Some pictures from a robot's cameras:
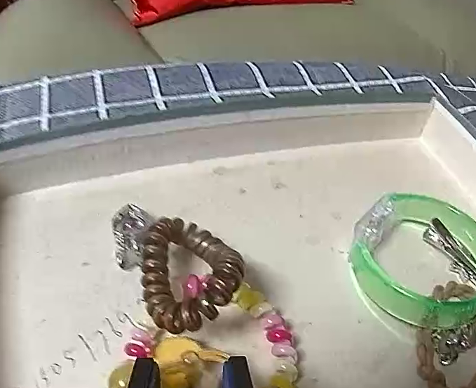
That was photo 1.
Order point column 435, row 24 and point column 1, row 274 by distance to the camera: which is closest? Should be point column 1, row 274.
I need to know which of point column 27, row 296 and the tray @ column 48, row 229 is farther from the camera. I think the tray @ column 48, row 229.
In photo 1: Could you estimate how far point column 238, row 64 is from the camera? The camera is 0.335 meters from point column 238, row 64.
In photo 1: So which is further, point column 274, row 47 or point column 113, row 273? The more distant is point column 274, row 47.
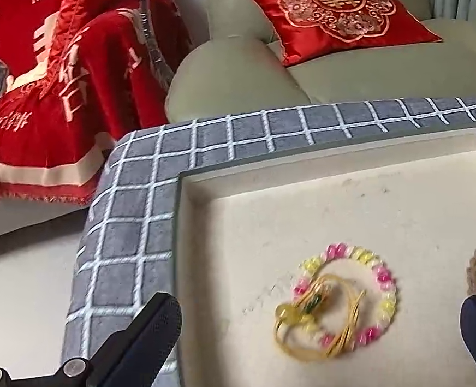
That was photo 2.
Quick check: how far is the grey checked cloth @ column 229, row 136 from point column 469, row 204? roughly 0.242 meters
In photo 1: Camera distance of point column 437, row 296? Close to 0.177 meters.
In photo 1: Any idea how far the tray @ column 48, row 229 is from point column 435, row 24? Straight line: 0.827 meters.
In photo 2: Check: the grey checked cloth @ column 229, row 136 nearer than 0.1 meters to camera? no
